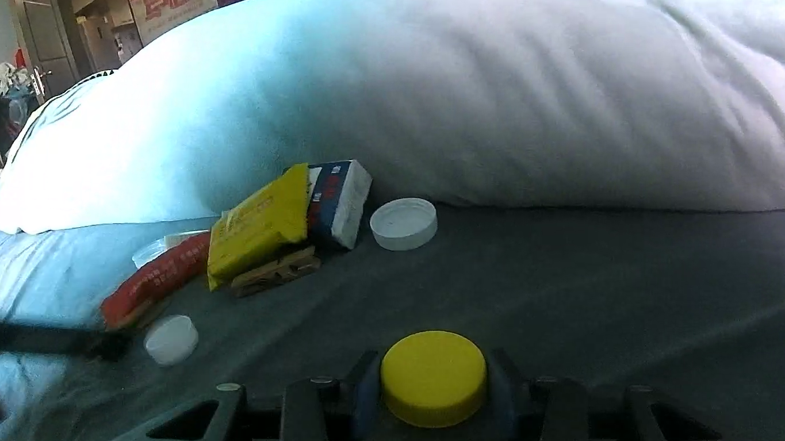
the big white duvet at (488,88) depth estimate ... 24.3 centimeters
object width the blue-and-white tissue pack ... 3.6 centimeters
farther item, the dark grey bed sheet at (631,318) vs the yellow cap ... The dark grey bed sheet
